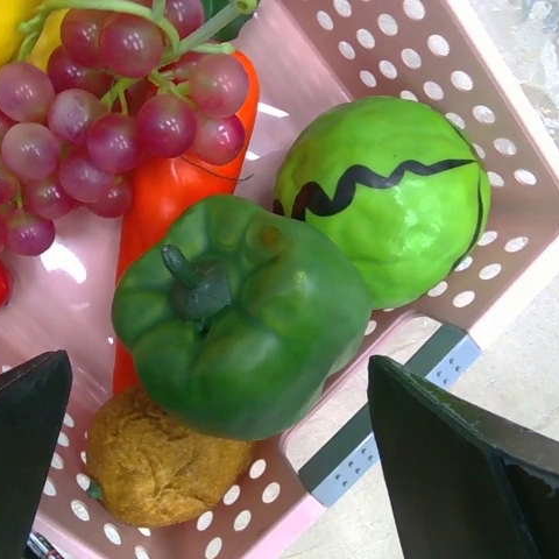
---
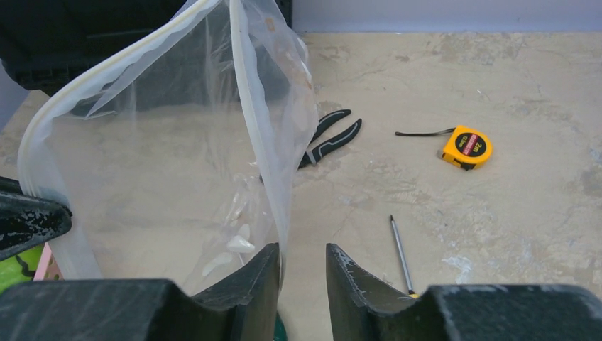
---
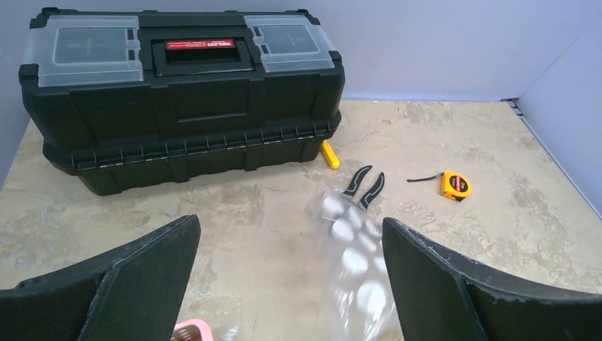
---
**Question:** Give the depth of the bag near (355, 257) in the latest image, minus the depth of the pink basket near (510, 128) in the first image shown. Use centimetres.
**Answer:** 31.6 cm

